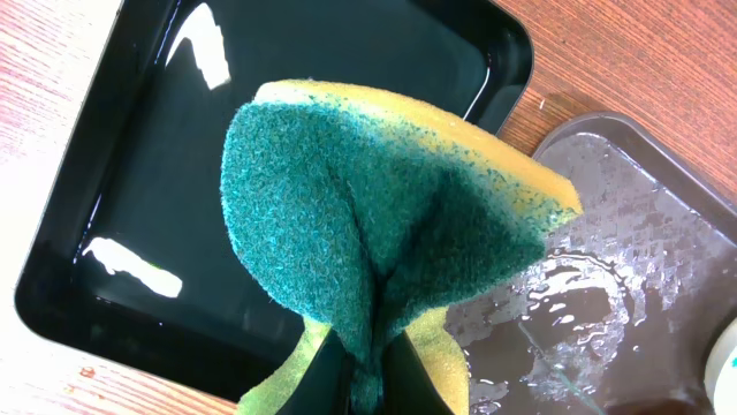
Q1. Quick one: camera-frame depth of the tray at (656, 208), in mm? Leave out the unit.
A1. 272

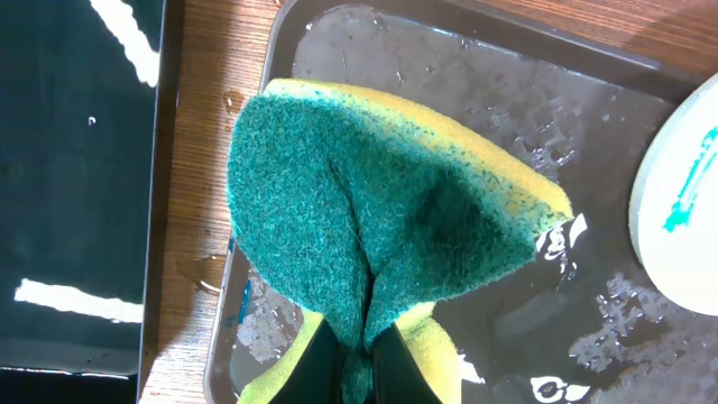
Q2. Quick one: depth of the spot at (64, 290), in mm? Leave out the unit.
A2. 220

